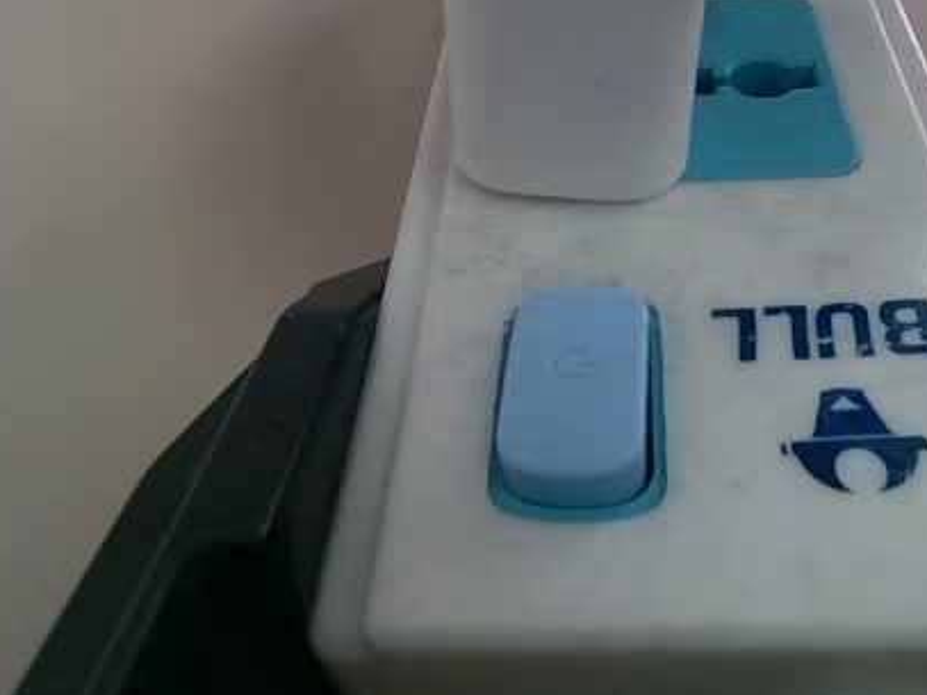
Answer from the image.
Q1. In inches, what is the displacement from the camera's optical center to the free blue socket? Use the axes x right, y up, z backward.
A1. (0.8, 0.6, -4.0)

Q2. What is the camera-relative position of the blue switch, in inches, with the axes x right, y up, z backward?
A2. (0.0, -0.5, -2.7)

